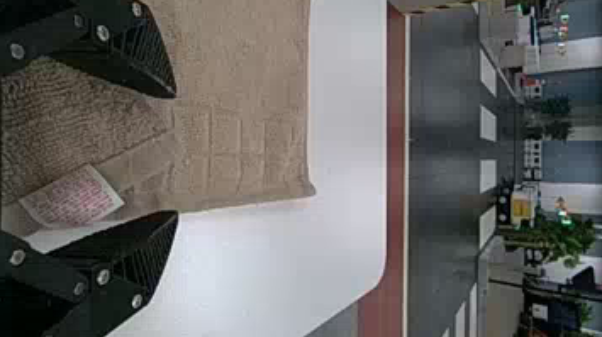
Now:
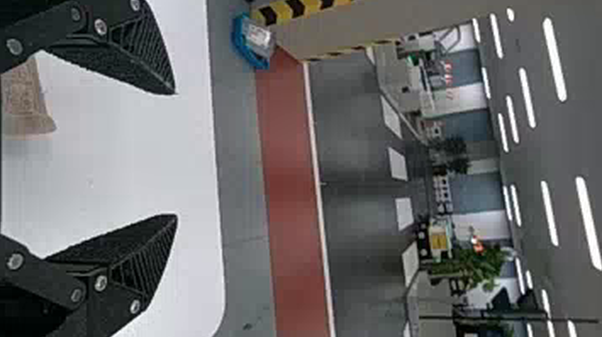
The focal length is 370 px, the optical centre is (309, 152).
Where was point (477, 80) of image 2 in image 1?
[600, 34]
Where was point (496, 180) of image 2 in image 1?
[601, 150]
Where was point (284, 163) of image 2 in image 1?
hidden
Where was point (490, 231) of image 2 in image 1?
[584, 205]
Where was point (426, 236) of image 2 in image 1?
[508, 201]
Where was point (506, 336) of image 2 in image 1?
[581, 314]
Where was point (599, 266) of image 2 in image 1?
out of view
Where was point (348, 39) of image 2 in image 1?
out of view
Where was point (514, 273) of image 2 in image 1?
out of view
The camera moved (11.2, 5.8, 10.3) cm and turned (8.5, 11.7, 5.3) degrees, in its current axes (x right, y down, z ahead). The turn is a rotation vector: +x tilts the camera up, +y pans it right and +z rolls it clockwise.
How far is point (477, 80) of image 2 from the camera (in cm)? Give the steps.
Match in image 1: (600, 34)
Lens distortion: small
Corrected for the turn = (600, 34) rotated by (-8.5, -11.7, -5.3) degrees = (478, 83)
Disparity in y = 83 − 80 = 3 px, too small to triangulate
Depth by eye ≈ 1296.8 cm
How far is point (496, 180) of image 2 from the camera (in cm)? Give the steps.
Match in image 1: (601, 150)
Lens distortion: small
Corrected for the turn = (601, 150) rotated by (-8.5, -11.7, -5.3) degrees = (496, 182)
Disparity in y = 182 − 180 = 2 px, too small to triangulate
Depth by eye ≈ 1292.1 cm
